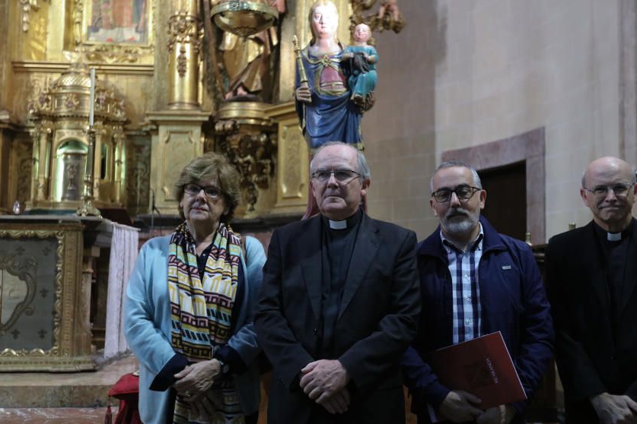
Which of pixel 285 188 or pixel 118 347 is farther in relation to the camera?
pixel 285 188

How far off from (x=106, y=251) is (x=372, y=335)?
18.0ft

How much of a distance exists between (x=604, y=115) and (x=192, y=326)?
16.7ft

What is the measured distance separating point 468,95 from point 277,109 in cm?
216

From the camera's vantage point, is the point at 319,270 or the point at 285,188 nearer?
the point at 319,270

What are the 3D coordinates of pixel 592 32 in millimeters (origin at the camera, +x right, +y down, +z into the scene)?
(2449, -1609, 6831)

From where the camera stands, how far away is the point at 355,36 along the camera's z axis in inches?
239

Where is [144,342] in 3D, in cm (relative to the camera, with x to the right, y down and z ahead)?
(-56, 42, 250)

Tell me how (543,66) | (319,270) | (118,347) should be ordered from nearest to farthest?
1. (319,270)
2. (118,347)
3. (543,66)

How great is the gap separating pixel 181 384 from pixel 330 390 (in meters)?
0.50

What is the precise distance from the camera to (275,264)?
2.46 metres

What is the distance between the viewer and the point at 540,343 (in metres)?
2.44

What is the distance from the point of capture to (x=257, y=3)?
24.1 ft

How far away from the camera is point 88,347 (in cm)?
571

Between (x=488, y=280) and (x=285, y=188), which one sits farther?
(x=285, y=188)

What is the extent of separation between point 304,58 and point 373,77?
582 millimetres

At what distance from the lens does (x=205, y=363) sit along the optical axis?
2423mm

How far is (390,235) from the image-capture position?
96.4 inches

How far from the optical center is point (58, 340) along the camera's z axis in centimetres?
559

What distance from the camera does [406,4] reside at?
9.37m

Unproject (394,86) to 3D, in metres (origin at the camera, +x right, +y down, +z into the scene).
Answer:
(0.93, -1.54, 9.43)

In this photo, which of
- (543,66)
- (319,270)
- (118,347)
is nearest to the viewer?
(319,270)

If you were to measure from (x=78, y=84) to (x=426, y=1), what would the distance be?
13.6ft
